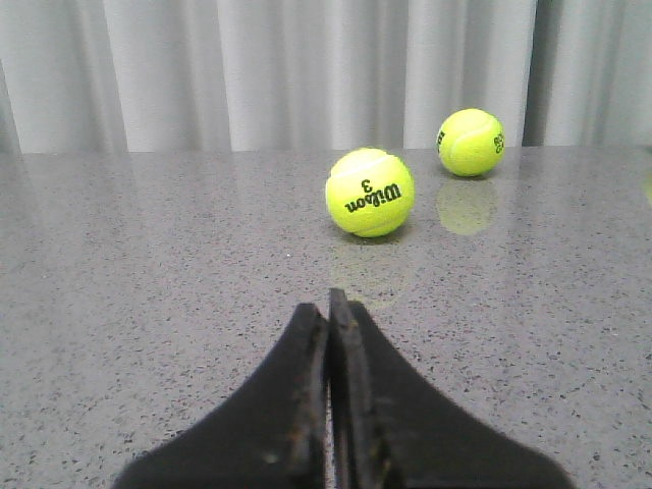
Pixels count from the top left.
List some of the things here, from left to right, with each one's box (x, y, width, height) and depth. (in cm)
1. yellow tennis ball: [325, 148, 90, 89]; 37.3 cm
2. yellow tennis ball: [437, 108, 68, 68]; 50.4 cm

